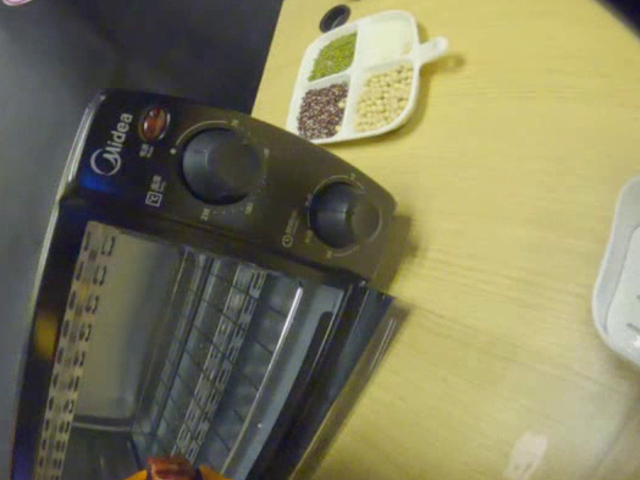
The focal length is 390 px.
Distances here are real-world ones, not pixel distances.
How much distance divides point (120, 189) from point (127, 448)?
34.2 centimetres

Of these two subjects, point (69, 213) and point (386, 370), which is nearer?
point (69, 213)

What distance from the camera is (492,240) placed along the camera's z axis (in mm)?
217

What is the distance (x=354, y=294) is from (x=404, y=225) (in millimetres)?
74

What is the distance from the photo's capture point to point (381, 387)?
0.23 meters

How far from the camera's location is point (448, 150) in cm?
26.1

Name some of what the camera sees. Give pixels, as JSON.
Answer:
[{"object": "open toaster oven", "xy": [188, 299]}, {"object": "rack", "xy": [214, 363]}]

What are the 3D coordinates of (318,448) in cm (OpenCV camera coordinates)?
(0.9, 16.4, 24.1)

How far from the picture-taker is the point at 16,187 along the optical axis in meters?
0.40

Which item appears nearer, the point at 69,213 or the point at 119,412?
the point at 69,213

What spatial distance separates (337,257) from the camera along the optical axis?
0.714 feet

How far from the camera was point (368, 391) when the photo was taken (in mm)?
237

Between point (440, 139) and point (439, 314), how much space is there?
139 millimetres

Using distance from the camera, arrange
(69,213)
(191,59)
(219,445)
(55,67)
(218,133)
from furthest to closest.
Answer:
1. (191,59)
2. (55,67)
3. (219,445)
4. (218,133)
5. (69,213)

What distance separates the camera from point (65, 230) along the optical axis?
0.448 feet

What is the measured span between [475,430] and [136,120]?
23.1 centimetres

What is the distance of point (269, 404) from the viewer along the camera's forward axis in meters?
0.24

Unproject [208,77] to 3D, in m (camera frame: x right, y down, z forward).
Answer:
(-0.148, -0.307, 0.568)
